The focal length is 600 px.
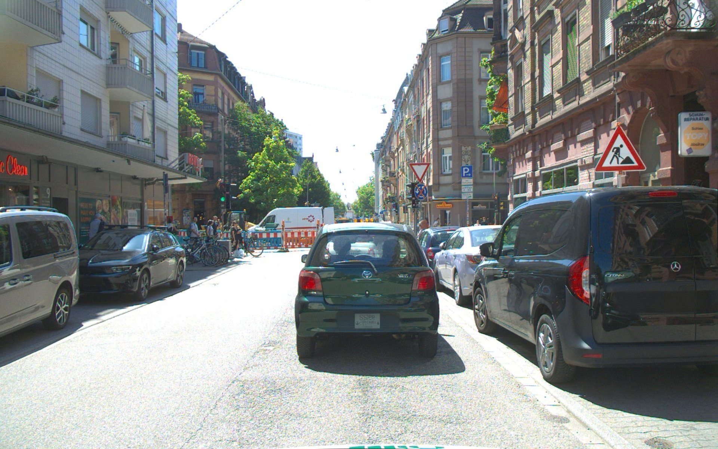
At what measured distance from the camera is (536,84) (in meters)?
21.9

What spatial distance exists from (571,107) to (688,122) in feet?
23.6

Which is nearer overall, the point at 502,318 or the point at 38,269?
the point at 502,318

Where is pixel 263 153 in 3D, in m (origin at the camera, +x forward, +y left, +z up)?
(59.50, 10.03, 6.32)

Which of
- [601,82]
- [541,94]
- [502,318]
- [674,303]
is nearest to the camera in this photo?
[674,303]

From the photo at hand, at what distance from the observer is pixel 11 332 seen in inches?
308

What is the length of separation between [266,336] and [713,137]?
8.83m

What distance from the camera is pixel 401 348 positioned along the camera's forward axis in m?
6.84

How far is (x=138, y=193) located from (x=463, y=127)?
1099 inches

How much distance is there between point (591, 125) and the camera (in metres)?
17.0

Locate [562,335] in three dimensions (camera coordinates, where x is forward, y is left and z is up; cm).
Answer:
(567, -186, -103)

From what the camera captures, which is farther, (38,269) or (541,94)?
(541,94)

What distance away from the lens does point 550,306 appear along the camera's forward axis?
5.88 metres

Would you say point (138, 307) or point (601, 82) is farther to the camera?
point (601, 82)

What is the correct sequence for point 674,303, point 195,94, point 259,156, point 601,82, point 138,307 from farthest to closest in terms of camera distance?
point 195,94 → point 259,156 → point 601,82 → point 138,307 → point 674,303

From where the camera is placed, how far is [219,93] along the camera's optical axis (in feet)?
201

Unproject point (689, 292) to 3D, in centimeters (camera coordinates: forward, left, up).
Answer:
(562, -302, -63)

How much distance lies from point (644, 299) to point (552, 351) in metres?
0.97

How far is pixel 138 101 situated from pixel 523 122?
15417 mm

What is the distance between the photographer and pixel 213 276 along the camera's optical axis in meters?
19.4

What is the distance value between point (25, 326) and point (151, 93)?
18405mm

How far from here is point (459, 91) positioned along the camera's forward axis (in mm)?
47818

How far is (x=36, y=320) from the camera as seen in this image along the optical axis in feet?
27.7
